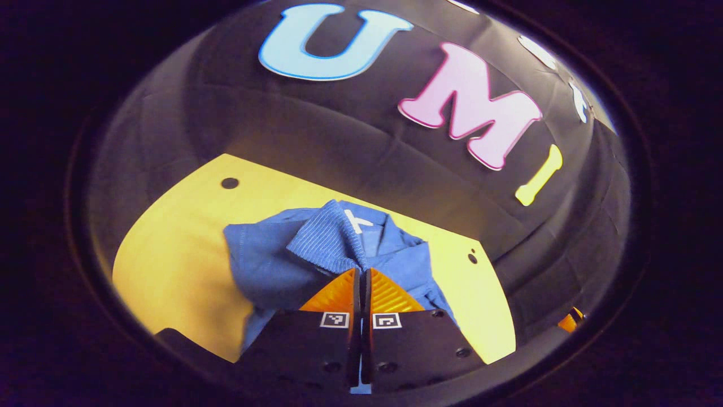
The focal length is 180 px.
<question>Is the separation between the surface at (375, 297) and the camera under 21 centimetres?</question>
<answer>Yes</answer>
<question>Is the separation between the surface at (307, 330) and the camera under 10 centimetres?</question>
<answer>Yes</answer>
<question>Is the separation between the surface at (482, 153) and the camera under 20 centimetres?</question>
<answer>No</answer>
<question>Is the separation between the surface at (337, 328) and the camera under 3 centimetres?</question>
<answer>No</answer>
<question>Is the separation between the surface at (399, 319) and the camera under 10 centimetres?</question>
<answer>Yes</answer>
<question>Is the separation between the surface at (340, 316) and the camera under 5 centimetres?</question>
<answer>No</answer>
